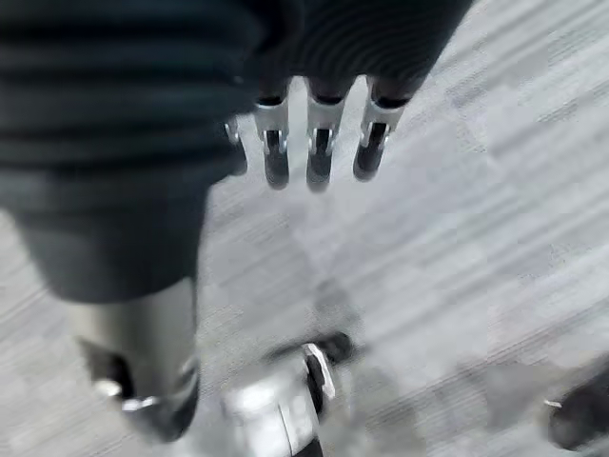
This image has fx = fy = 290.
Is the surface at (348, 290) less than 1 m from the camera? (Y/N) Y.
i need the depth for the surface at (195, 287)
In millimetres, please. 119
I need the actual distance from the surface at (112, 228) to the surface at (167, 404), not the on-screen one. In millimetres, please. 106
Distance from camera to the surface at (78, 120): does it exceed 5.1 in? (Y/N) N.
